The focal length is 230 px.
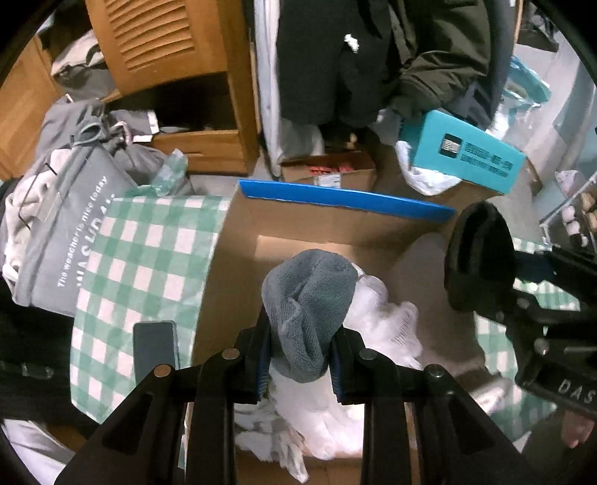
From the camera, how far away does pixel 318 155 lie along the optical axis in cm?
69.5

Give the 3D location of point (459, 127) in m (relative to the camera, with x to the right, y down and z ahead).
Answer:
(0.334, -0.254, 0.329)

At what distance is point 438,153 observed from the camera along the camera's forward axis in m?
0.385

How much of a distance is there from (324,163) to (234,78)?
388 mm

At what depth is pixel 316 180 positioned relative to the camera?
0.612 metres

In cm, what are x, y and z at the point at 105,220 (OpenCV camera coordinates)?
(-35.6, -5.7, 31.0)

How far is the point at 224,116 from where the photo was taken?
2.462ft

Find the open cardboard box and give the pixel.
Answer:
[327,220]

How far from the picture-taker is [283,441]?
0.507 ft

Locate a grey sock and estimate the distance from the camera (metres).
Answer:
(309, 302), 0.088 metres

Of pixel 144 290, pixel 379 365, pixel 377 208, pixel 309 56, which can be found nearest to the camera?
pixel 379 365

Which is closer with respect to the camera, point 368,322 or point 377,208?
point 368,322

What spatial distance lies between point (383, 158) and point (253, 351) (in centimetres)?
64.0

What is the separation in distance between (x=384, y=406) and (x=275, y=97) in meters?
0.568

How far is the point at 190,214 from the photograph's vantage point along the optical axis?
0.317 m

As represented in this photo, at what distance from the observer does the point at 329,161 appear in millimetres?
694

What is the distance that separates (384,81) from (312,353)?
53.8 centimetres

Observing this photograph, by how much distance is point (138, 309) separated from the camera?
270 mm

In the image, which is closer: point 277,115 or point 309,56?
point 309,56
